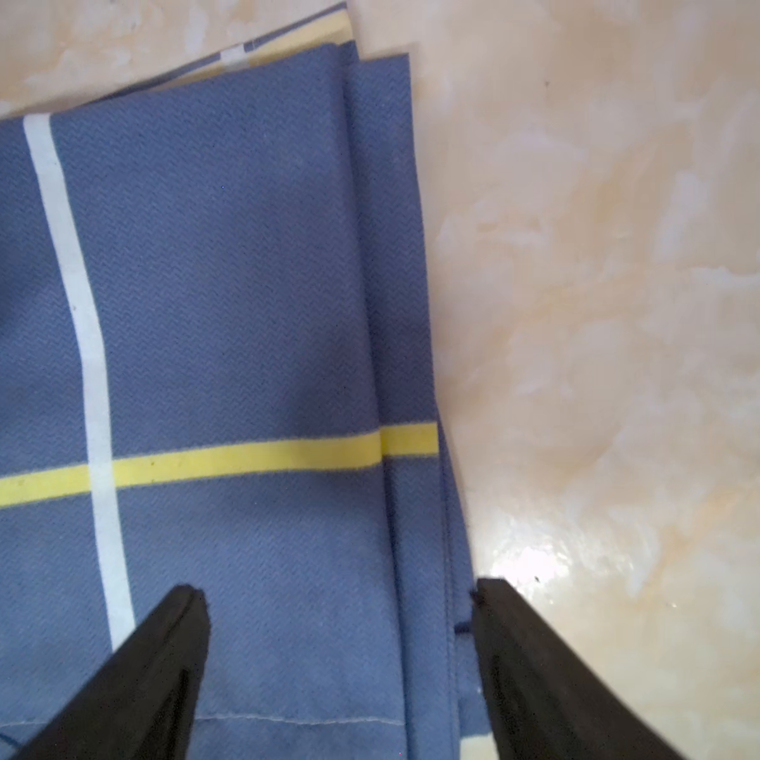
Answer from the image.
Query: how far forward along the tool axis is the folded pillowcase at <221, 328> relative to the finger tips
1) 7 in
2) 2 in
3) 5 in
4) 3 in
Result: 2) 2 in
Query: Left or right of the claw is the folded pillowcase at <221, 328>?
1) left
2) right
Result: 1) left
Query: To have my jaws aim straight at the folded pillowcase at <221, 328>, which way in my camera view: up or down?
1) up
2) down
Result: 1) up
